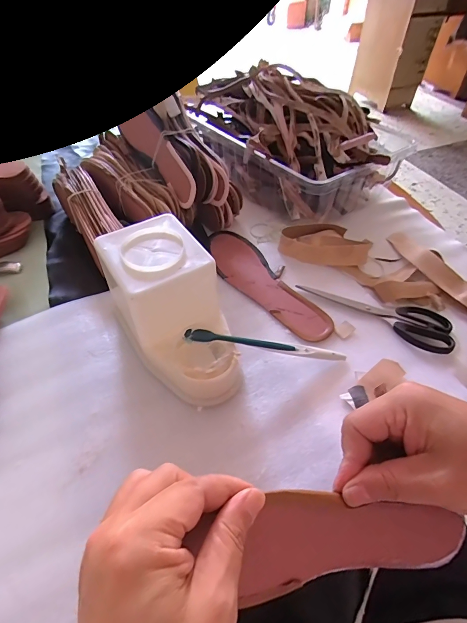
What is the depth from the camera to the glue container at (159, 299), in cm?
38.0
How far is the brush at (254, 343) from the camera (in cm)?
38.2
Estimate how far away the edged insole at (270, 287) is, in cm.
49.7
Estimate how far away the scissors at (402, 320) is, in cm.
46.4
